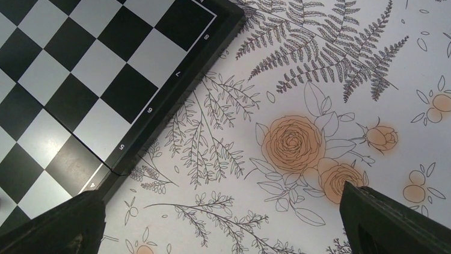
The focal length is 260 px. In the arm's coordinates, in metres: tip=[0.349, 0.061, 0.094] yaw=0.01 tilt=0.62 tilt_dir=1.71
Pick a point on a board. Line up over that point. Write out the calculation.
Board: pixel (86, 73)
Going straight down, the gripper lands at: (241, 181)
Error right in the image ≈ -0.109 m
Error up in the image ≈ 0.076 m
Image right, in the arm's axes = (cos(yaw), sin(yaw)) = (cos(0.01), sin(0.01)) = (1.000, 0.010)
Image up, in the arm's axes = (-sin(yaw), cos(yaw)) = (-0.010, 1.000)
Move = error right × image right + error up × image up = -0.109 × (1.000, 0.010) + 0.076 × (-0.010, 1.000) = (-0.110, 0.075) m
New position = tip + move = (0.349, 0.061) + (-0.110, 0.075) = (0.239, 0.136) m
Distance to move = √((-0.110)² + 0.075²) = 0.133 m
Already lined up (within 0.02 m)? 0.133 ≥ 0.02, so no
